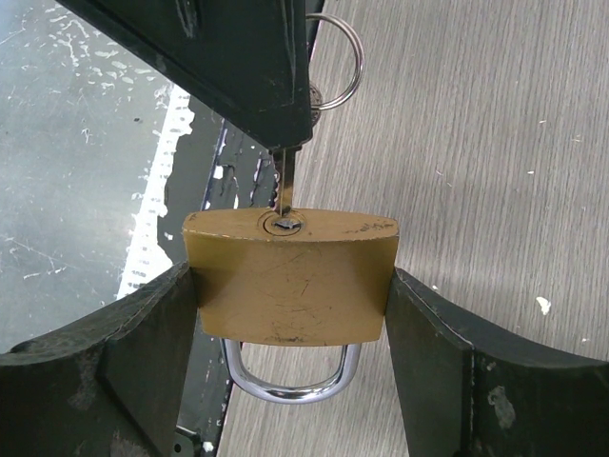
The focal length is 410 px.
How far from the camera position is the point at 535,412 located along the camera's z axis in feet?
0.188

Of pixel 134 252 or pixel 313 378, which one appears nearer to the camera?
pixel 313 378

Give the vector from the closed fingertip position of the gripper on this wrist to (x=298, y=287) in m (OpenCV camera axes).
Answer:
(0.003, 0.002, -0.017)

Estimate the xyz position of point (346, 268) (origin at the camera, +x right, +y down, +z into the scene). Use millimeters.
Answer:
(13, 13, 129)

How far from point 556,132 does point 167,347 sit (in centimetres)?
26.5

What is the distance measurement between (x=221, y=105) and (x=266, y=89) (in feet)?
0.037

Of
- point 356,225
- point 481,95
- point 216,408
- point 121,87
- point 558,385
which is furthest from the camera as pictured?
point 121,87

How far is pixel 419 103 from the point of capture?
298 mm

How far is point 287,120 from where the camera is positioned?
0.101m

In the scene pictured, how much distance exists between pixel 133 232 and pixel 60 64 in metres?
0.233

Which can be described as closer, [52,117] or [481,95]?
[481,95]

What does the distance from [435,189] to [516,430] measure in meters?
0.234

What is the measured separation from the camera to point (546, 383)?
55mm

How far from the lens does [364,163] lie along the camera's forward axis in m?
0.304

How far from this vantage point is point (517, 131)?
270mm

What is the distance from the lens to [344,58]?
1.072 ft

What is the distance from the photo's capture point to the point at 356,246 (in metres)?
0.124

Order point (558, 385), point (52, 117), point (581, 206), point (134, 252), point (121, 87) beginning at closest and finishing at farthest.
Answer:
point (558, 385)
point (581, 206)
point (134, 252)
point (121, 87)
point (52, 117)

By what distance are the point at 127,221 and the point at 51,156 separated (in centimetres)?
13.5

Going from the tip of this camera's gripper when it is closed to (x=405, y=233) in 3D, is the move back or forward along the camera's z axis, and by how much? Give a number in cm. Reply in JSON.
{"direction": "forward", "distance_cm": 13.4}

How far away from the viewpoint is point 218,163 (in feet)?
1.147

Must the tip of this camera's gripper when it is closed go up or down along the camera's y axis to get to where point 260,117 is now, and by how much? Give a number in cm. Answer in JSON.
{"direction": "up", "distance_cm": 4.4}

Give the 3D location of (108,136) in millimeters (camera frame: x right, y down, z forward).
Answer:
(-193, -90, 400)

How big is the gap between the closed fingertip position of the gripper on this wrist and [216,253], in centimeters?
3.2

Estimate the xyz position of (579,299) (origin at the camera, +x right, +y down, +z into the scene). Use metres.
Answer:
(0.161, 0.042, 0.241)

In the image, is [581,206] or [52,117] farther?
[52,117]

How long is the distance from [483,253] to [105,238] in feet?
1.050
